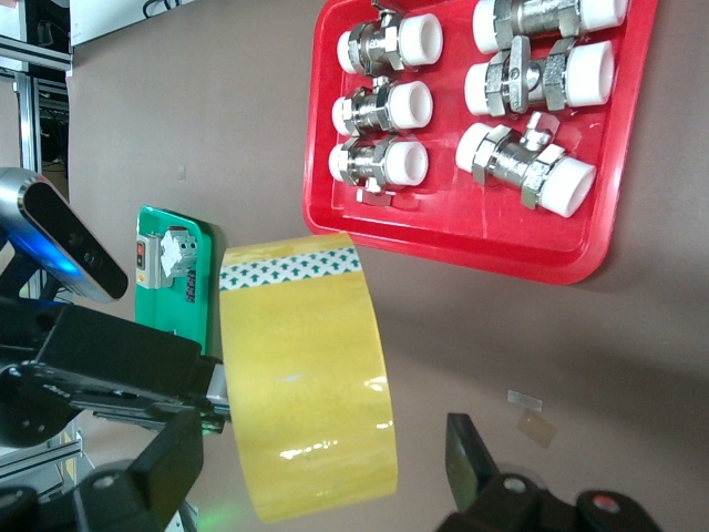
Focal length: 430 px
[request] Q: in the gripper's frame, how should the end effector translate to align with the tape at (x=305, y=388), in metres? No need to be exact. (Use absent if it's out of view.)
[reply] left: 0.01 m / up: 0.02 m
